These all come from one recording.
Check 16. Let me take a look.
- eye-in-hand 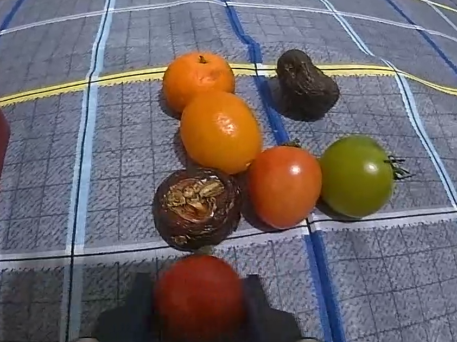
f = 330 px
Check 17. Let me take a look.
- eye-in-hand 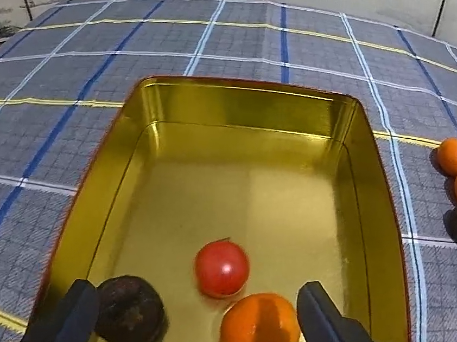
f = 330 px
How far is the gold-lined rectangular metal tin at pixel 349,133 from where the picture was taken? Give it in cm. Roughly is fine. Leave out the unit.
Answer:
25
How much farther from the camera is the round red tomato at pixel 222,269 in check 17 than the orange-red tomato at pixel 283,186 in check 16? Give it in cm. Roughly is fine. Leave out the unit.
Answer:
5
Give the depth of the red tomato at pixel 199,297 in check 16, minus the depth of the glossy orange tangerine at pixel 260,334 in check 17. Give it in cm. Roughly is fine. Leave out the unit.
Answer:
-4
